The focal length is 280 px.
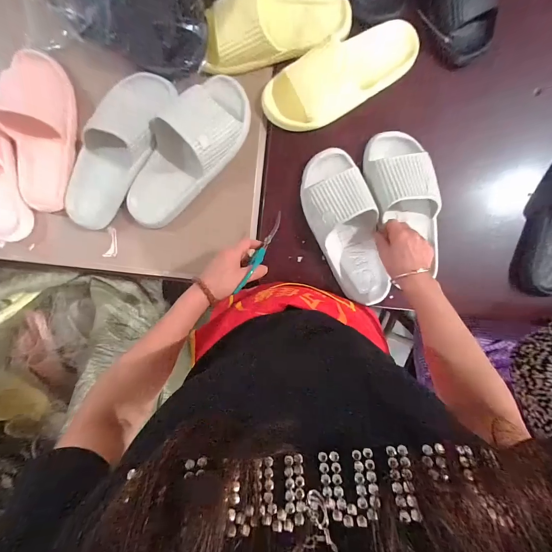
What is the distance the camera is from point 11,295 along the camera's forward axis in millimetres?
592

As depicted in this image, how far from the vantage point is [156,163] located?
0.470 meters

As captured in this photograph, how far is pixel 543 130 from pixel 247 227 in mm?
926

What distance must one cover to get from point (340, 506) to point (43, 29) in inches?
29.64

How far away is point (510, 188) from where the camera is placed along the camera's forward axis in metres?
0.927

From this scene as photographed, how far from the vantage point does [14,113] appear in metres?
0.436

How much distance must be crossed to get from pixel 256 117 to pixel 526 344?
62.9 centimetres

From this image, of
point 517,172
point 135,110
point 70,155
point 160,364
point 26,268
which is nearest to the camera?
point 160,364

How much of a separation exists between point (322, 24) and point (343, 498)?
24.94 inches

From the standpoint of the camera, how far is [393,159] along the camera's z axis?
18.15 inches

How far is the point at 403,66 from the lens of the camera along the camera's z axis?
0.463m

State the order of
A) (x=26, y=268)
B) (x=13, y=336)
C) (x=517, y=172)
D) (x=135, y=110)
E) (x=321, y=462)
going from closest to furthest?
(x=321, y=462)
(x=135, y=110)
(x=26, y=268)
(x=13, y=336)
(x=517, y=172)

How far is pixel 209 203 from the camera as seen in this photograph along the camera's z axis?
1.663ft

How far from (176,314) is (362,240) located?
1.084 ft

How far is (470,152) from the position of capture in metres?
1.003

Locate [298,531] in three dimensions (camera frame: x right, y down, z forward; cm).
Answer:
(1.1, 12.4, 13.8)

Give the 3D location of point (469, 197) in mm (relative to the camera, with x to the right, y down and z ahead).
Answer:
(727, -296, 1064)

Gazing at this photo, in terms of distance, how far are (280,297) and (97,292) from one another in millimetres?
435

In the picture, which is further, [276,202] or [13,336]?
[13,336]

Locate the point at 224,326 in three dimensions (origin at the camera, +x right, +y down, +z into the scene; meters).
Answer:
(-0.069, 0.068, 0.381)

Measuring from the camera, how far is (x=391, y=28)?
45.1cm

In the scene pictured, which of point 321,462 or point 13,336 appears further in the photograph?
point 13,336

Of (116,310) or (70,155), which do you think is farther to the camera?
(116,310)
